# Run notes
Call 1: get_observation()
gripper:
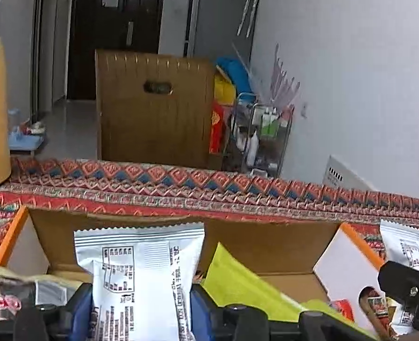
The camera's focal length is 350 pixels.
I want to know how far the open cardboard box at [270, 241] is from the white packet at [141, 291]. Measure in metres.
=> Approximately 0.23 m
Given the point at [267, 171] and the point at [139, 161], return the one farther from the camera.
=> The point at [267, 171]
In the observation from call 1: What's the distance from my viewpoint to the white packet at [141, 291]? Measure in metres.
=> Approximately 0.14 m
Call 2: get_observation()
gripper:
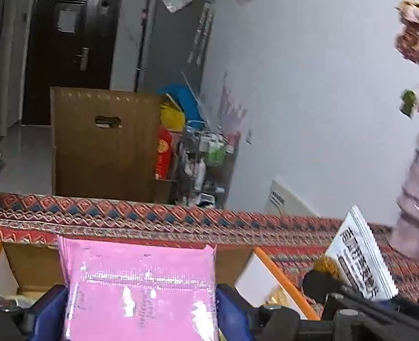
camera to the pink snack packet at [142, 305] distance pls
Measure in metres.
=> Approximately 0.13 m
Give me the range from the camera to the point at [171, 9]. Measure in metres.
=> Approximately 2.84 m
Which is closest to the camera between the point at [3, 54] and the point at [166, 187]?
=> The point at [166, 187]
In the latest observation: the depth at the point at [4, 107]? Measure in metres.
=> Approximately 3.42 m
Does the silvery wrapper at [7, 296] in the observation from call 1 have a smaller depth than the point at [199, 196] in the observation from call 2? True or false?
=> True
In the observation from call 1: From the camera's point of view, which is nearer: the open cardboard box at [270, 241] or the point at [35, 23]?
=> The open cardboard box at [270, 241]
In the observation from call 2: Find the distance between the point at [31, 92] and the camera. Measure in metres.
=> Approximately 4.25 m
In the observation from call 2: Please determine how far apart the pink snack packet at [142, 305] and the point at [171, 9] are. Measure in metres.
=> Approximately 3.09 m
